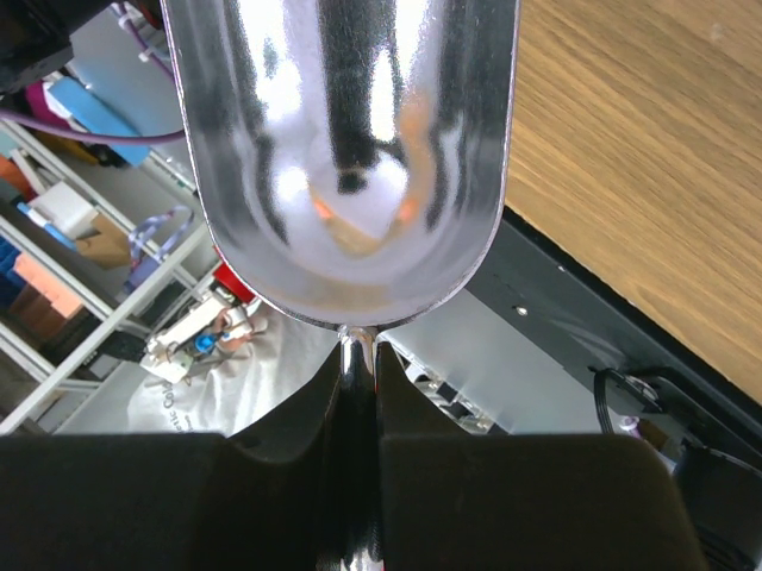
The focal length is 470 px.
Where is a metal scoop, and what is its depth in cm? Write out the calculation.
Position in the image: (348, 121)
Edge pixels: (200, 190), (503, 190)
Span in the image = 503 - 200 = 303 px
Physical span ≈ 6.1 cm
Depth = focal length · physical span / span in the image = 470 · 6.1 / 303 = 9.5 cm
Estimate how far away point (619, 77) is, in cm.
16.9
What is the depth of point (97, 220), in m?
2.068
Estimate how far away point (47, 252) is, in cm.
209.0
